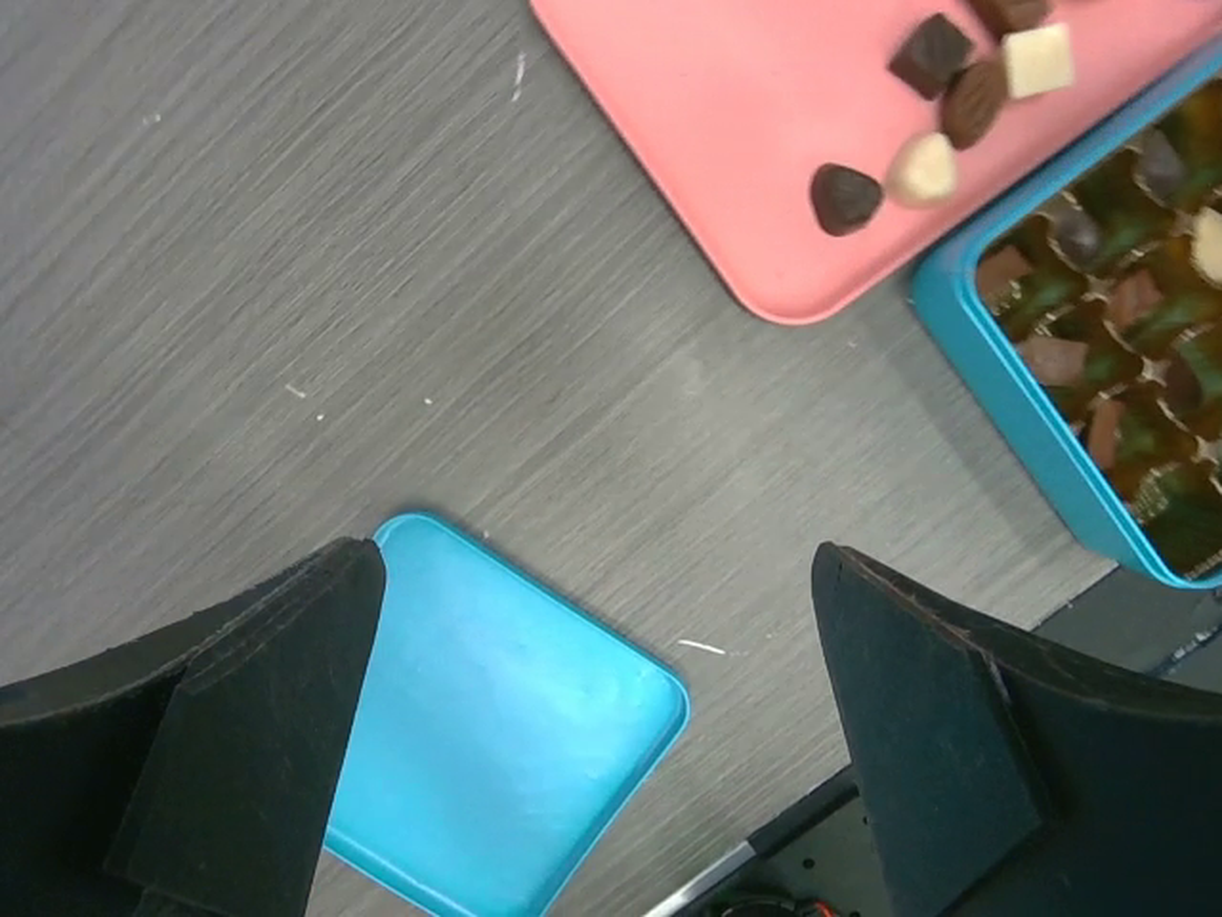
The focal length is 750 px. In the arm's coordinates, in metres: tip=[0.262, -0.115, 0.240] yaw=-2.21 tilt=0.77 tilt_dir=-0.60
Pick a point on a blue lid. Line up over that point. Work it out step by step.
Blue lid: pixel (510, 725)
Spot straight below the gripper: (619, 452)
Error right in the image ≈ -0.057 m
Error up in the image ≈ -0.145 m
Image right, in the arm's axes = (cos(yaw), sin(yaw)) = (cos(-2.21), sin(-2.21)) = (-0.597, -0.803)
Image up, in the arm's axes = (-sin(yaw), cos(yaw)) = (0.803, -0.597)
Move = error right × image right + error up × image up = -0.057 × (-0.597, -0.803) + (-0.145) × (0.803, -0.597) = (-0.082, 0.132) m
Goal = tip + move = (0.262, -0.115) + (-0.082, 0.132) = (0.180, 0.017) m
Distance to move = √((-0.082)² + 0.132²) = 0.155 m
Lined up to begin with (within 0.02 m)? 0.155 ≥ 0.02, so no
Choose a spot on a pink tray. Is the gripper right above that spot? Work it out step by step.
Pink tray: pixel (732, 96)
Spot straight below the gripper: (619, 452)
Error right in the image ≈ 0.052 m
Error up in the image ≈ 0.166 m
Image right, in the arm's axes = (cos(yaw), sin(yaw)) = (cos(-2.21), sin(-2.21)) = (-0.597, -0.803)
Image up, in the arm's axes = (-sin(yaw), cos(yaw)) = (0.803, -0.597)
Move = error right × image right + error up × image up = 0.052 × (-0.597, -0.803) + 0.166 × (0.803, -0.597) = (0.102, -0.141) m
Goal = tip + move = (0.262, -0.115) + (0.102, -0.141) = (0.364, -0.256) m
Distance to move = √(0.102² + (-0.141)²) = 0.174 m
Lined up (within 0.02 m)? 0.174 ≥ 0.02, so no
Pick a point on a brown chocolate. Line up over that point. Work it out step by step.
Brown chocolate: pixel (930, 56)
Spot straight below the gripper: (619, 452)
Error right in the image ≈ 0.139 m
Error up in the image ≈ 0.179 m
Image right, in the arm's axes = (cos(yaw), sin(yaw)) = (cos(-2.21), sin(-2.21)) = (-0.597, -0.803)
Image up, in the arm's axes = (-sin(yaw), cos(yaw)) = (0.803, -0.597)
Move = error right × image right + error up × image up = 0.139 × (-0.597, -0.803) + 0.179 × (0.803, -0.597) = (0.061, -0.218) m
Goal = tip + move = (0.262, -0.115) + (0.061, -0.218) = (0.323, -0.333) m
Distance to move = √(0.061² + (-0.218)²) = 0.226 m
Lined up to begin with (within 0.02 m)? 0.226 ≥ 0.02, so no
